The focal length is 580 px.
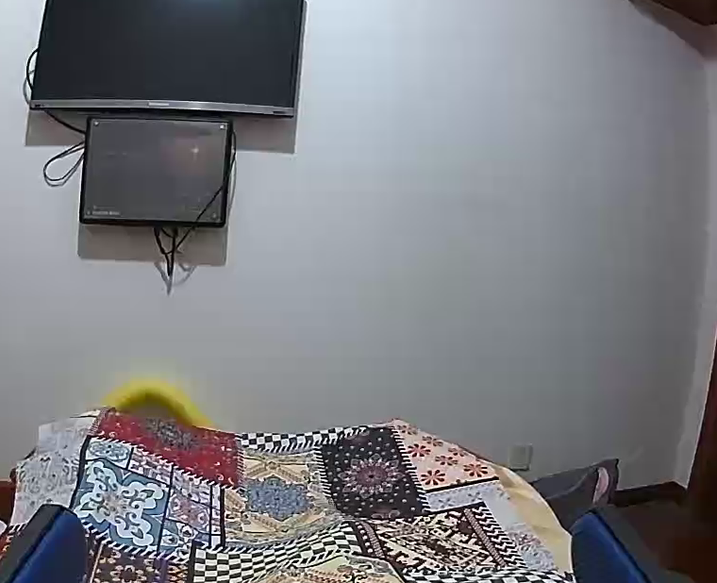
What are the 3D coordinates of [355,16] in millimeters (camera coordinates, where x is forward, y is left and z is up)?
(1604, 2, 827)

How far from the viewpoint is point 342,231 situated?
65.14 inches

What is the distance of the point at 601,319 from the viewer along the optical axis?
6.355 ft

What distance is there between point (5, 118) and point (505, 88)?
150.9cm

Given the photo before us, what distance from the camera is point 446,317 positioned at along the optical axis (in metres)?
1.77

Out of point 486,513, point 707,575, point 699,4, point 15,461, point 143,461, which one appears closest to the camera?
point 143,461

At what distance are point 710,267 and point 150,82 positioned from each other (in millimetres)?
2122

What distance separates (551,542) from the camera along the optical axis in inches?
28.90

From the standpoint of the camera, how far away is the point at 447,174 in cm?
172.4

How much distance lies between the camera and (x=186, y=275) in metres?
1.55

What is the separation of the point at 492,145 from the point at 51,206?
131.9 centimetres

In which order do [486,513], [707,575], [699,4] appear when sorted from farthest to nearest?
[699,4] > [707,575] > [486,513]

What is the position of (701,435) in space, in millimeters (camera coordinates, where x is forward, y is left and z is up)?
(2020, -1412, -551)

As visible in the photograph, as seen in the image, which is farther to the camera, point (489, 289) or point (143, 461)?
point (489, 289)

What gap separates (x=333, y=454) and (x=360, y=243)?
2.636 feet

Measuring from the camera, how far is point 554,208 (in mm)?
1838

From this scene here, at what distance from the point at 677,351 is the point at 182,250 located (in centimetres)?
186.8

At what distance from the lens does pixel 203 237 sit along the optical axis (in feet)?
5.08

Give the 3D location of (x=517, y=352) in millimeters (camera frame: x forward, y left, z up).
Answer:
(1851, -523, -193)

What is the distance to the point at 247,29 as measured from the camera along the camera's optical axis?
146.1 centimetres

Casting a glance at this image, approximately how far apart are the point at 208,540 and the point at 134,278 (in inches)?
38.96

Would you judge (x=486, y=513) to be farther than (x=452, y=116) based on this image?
No

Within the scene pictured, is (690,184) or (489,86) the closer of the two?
(489,86)
